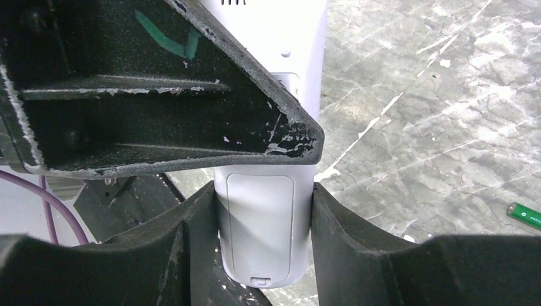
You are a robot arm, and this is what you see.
How far in front of the end effector tip, along its axis, is the green battery (meters)? Return JSON.
=> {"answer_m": 0.008}
can u tell if the green battery is left or right of gripper
Return JSON.
=> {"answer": "right"}
